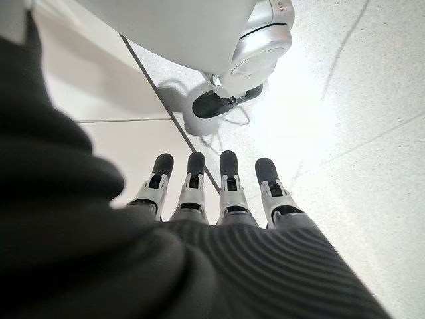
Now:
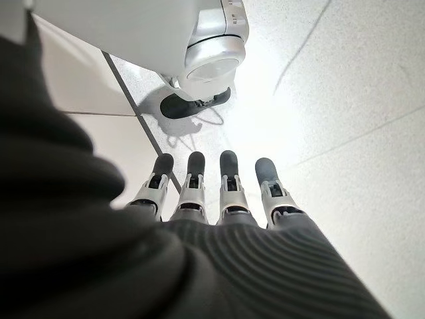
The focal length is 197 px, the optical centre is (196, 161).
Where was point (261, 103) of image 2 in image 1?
[296, 95]
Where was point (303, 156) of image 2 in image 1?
[345, 148]
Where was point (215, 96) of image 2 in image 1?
[247, 92]
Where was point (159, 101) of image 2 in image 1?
[191, 101]
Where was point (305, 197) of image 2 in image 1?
[349, 192]
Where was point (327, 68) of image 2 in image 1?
[367, 52]
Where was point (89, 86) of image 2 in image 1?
[129, 93]
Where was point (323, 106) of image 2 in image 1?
[365, 93]
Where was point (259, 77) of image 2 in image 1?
[292, 68]
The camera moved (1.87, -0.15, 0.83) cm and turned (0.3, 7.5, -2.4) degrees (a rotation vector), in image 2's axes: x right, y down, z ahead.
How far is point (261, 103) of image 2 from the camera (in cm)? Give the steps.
In image 1: (296, 95)
Lens distortion: small
Corrected for the turn = (296, 95) rotated by (-0.3, -7.5, 2.4) degrees = (268, 103)
Parallax in x = 268 - 261 = 7 px, too small to triangulate
Estimated depth ≈ 48.9 cm
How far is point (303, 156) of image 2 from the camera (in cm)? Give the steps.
In image 1: (345, 148)
Lens distortion: small
Corrected for the turn = (345, 148) rotated by (-0.3, -7.5, 2.4) degrees = (308, 155)
Parallax in x = 308 - 303 = 5 px, too small to triangulate
Estimated depth ≈ 49.7 cm
